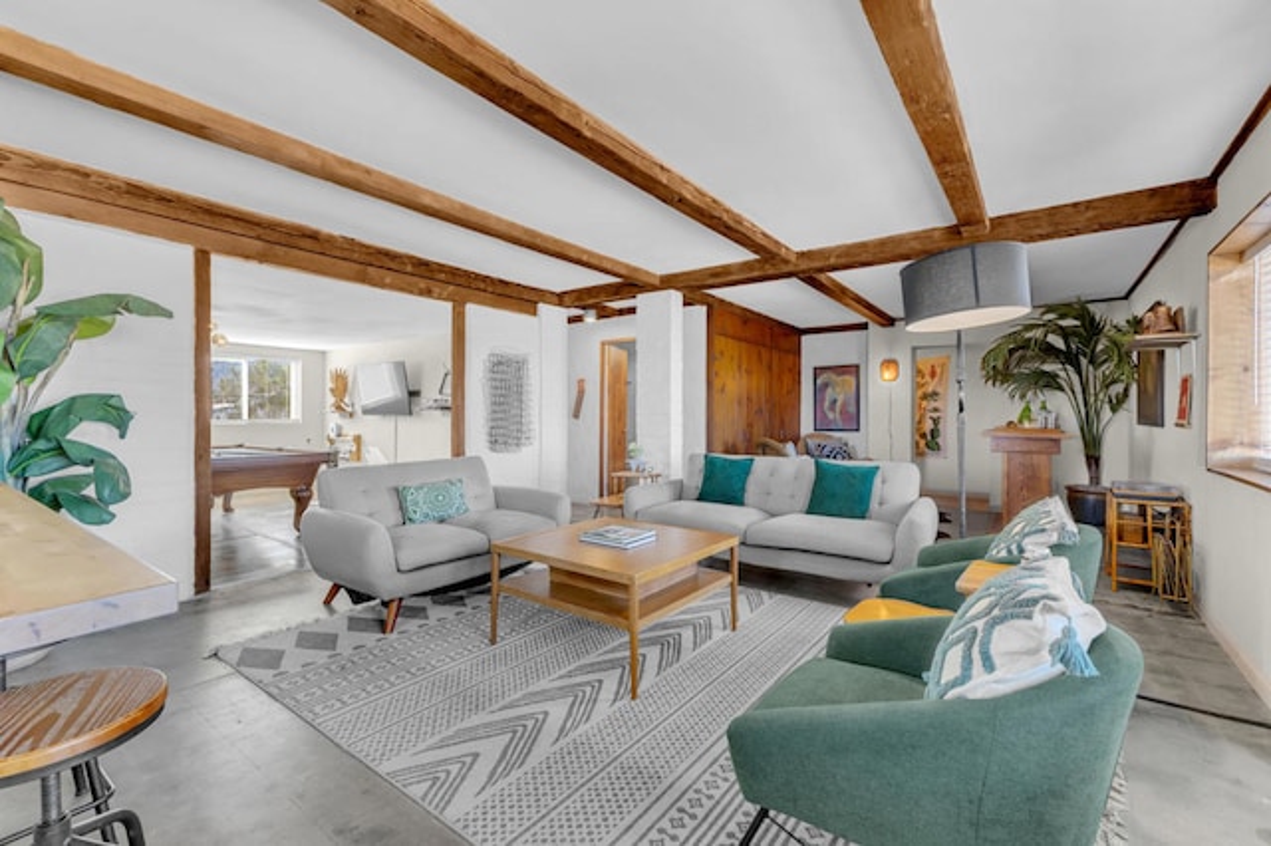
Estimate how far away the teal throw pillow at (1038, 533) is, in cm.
208.4
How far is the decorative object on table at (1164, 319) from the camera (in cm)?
352.9
